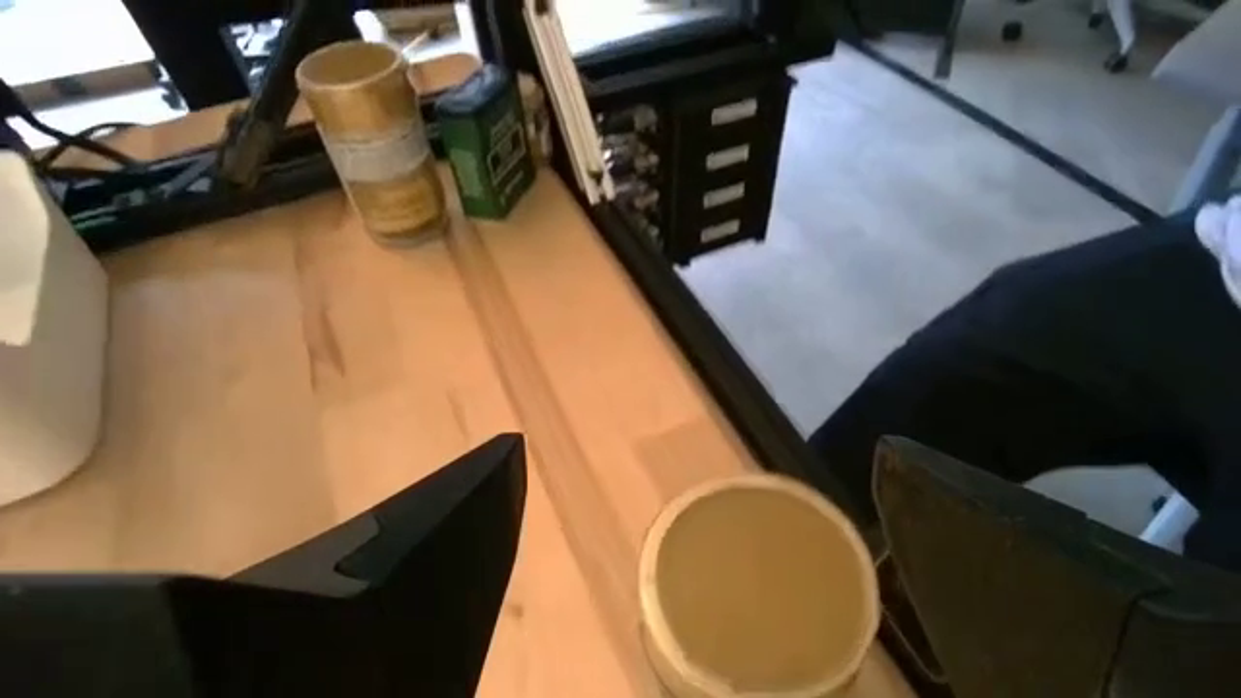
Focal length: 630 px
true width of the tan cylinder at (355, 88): 0.057 m.
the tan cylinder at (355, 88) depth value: 0.339 m.
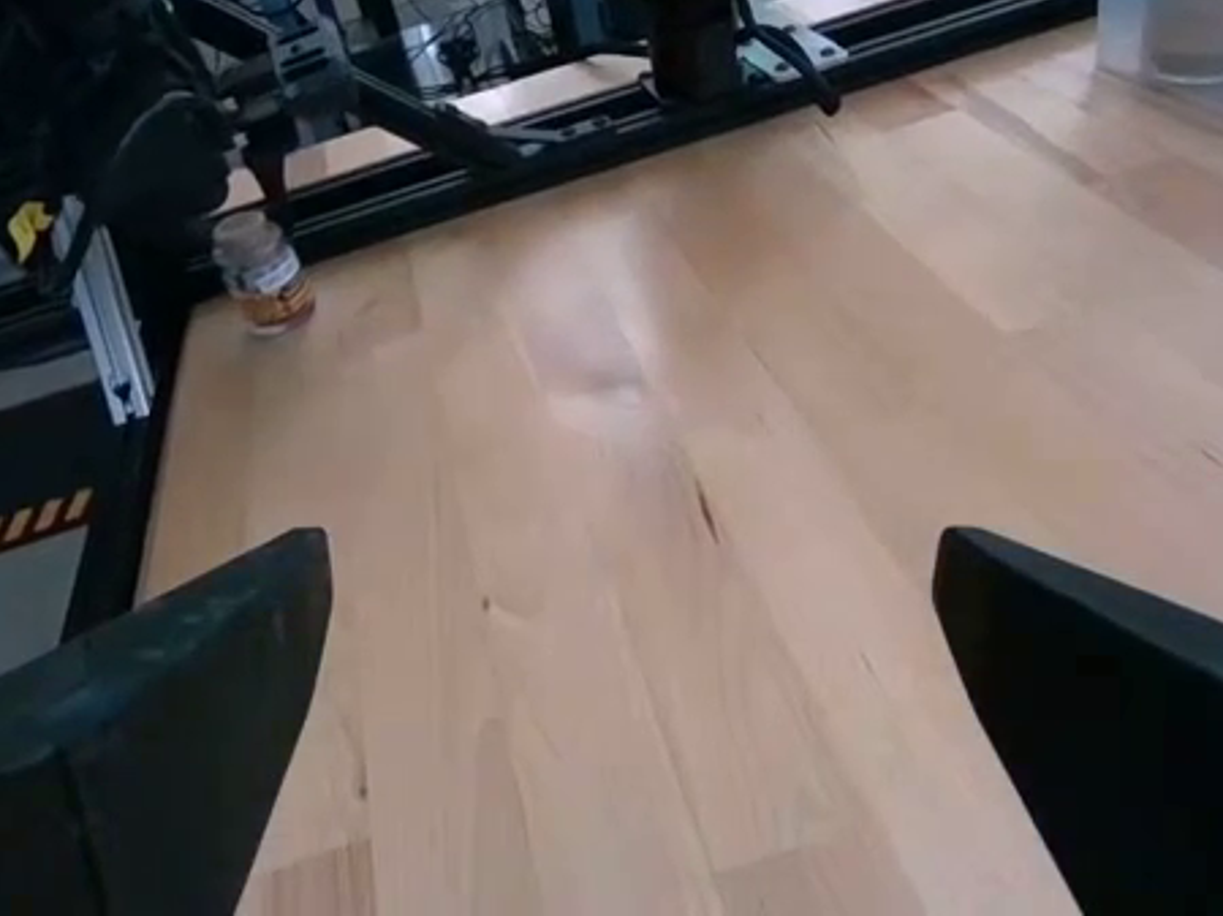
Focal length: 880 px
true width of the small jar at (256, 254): 0.040 m.
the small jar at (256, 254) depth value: 0.472 m.
